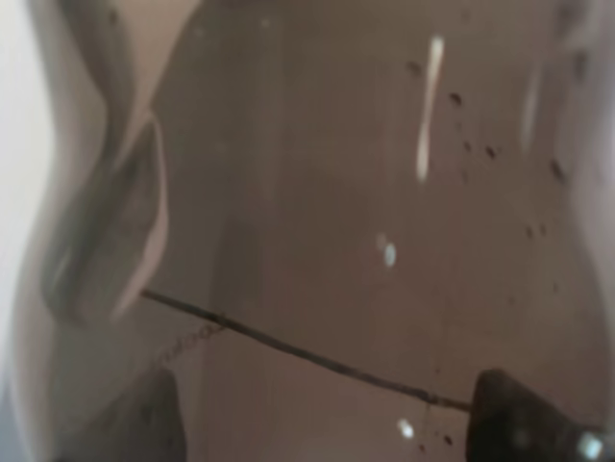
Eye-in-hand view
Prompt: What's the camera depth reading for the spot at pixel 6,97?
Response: Roughly 230 mm

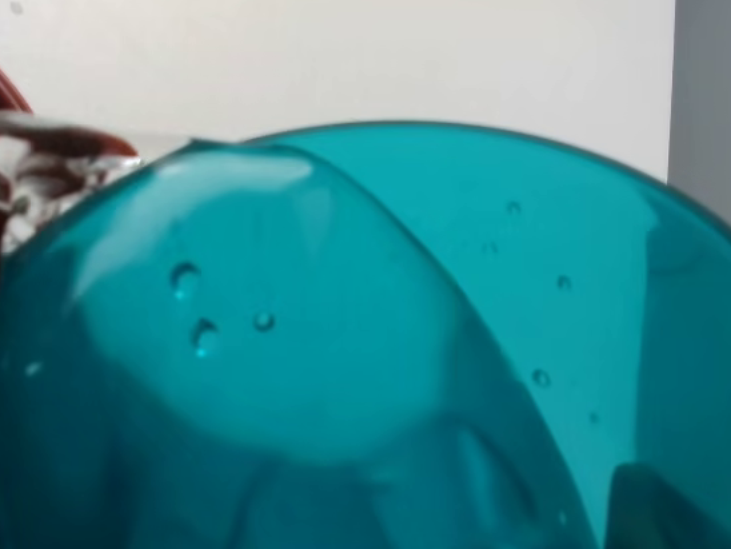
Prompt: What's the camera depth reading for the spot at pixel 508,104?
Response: Roughly 379 mm

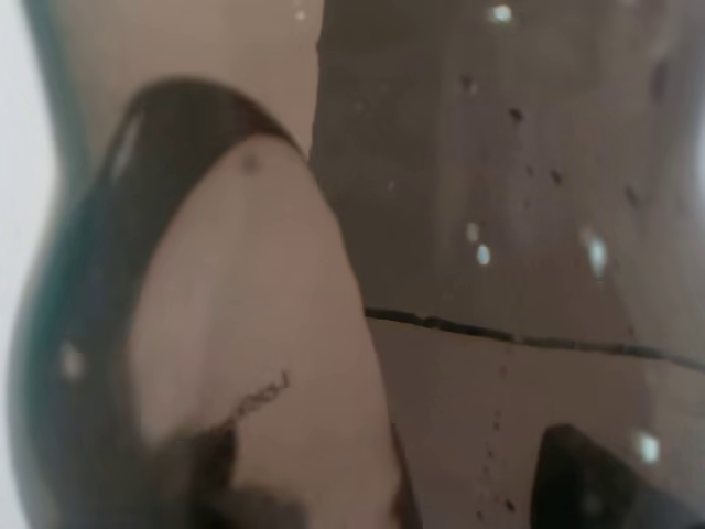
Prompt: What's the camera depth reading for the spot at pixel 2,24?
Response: Roughly 164 mm

